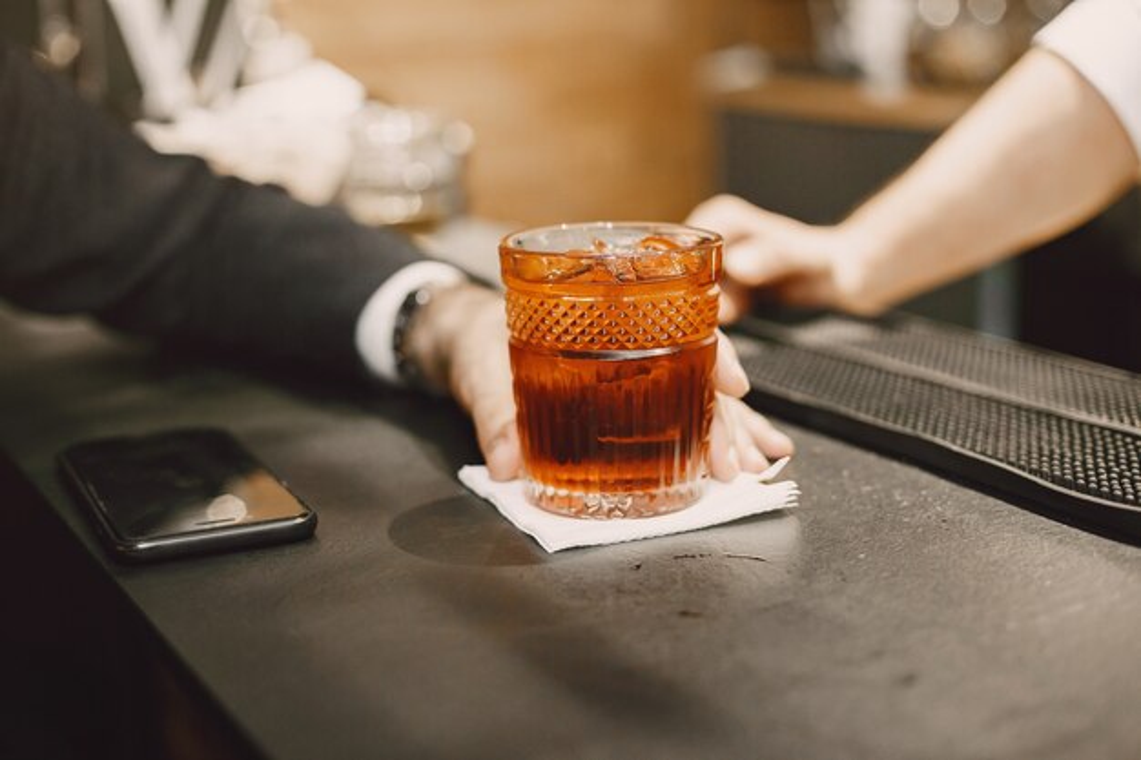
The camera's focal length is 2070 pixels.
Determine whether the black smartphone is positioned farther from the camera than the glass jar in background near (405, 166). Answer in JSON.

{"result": false}

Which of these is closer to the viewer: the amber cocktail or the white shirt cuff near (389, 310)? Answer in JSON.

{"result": "amber cocktail"}

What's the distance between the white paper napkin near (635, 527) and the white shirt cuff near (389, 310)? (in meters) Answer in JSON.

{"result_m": 0.250}

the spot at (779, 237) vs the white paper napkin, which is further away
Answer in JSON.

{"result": "spot at (779, 237)"}

